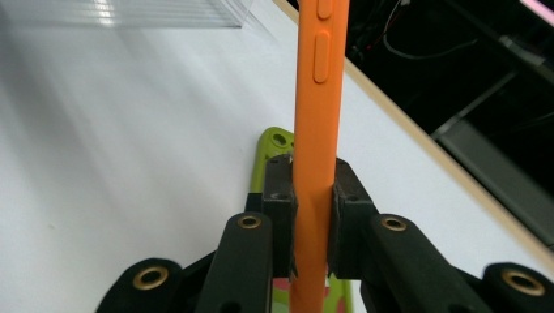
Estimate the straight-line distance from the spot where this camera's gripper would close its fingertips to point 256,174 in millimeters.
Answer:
97

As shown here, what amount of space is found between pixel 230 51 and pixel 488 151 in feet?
4.96

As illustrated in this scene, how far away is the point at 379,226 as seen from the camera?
6.7cm

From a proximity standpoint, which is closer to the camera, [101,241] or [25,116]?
[101,241]

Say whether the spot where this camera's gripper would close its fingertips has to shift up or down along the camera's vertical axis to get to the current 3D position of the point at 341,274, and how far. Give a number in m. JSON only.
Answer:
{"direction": "down", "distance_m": 0.026}

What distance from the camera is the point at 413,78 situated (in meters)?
1.32

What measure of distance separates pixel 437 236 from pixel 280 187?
0.25 meters

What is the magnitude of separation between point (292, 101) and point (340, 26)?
0.23m

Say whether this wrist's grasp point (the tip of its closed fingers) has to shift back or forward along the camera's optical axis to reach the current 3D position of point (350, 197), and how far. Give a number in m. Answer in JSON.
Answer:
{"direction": "back", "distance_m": 0.036}

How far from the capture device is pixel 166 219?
0.17m

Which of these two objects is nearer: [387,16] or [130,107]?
[130,107]

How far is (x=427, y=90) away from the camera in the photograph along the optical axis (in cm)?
129.5

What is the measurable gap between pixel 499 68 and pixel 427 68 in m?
0.27

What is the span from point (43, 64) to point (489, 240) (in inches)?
17.11

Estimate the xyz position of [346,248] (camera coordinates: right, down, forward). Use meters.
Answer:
(0.019, 0.025, 0.075)

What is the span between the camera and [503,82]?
1.21m

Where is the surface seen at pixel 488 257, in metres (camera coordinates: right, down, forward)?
(0.214, 0.103, 0.286)

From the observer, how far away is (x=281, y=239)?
7.5 cm

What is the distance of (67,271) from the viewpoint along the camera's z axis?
131 millimetres

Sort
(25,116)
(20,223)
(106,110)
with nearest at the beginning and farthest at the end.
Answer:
(20,223) → (25,116) → (106,110)

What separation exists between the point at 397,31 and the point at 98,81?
143.6cm

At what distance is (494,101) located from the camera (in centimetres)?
126.4

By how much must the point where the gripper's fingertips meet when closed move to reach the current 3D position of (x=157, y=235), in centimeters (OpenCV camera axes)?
(-7.6, 3.8, 4.6)

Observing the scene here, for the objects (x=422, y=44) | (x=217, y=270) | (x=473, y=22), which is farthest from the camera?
(x=422, y=44)

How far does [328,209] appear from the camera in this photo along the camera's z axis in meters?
0.08

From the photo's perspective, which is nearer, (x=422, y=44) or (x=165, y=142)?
(x=165, y=142)

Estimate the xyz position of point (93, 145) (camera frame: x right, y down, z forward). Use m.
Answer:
(-0.113, -0.007, 0.174)
